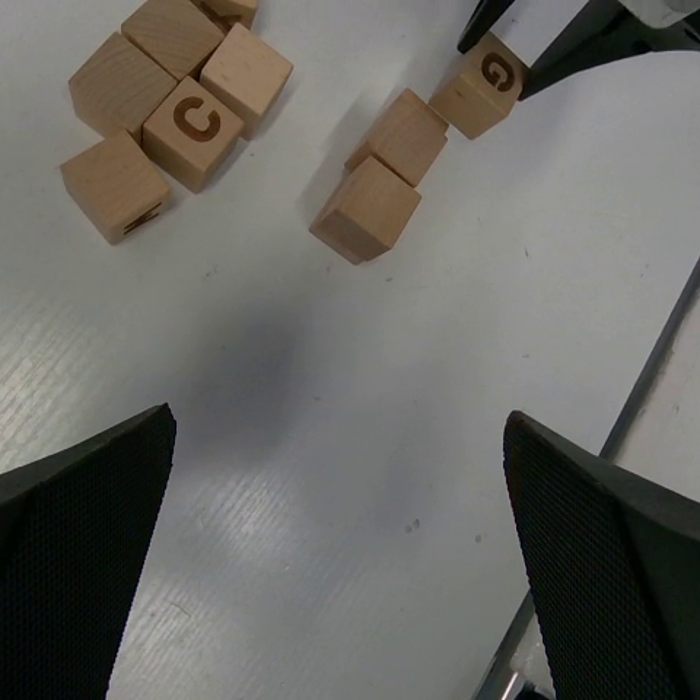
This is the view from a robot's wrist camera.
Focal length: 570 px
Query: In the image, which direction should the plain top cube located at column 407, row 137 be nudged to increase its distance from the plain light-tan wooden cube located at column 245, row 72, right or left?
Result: Right.
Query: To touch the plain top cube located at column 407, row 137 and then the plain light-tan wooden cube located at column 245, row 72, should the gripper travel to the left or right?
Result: Left.
